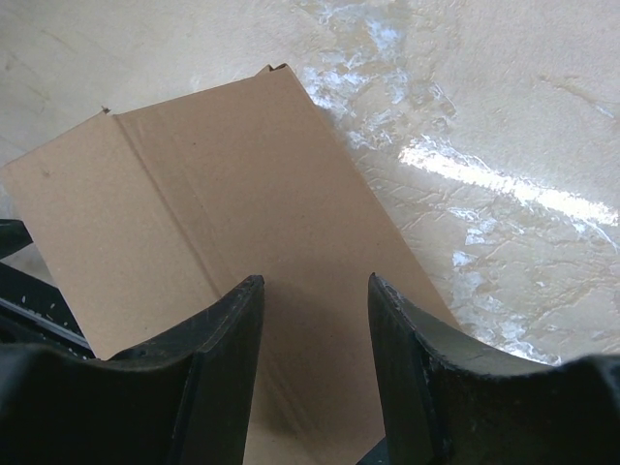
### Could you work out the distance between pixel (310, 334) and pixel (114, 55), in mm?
Roughly 260 mm

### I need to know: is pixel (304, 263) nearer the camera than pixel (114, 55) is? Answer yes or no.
Yes

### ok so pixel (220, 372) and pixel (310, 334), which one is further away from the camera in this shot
Pixel (310, 334)

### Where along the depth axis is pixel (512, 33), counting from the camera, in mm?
Roughly 217 mm

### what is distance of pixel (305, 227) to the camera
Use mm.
Roughly 172 mm

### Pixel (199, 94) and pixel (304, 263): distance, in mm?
Roughly 92 mm

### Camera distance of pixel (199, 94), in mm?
Roughly 175 mm

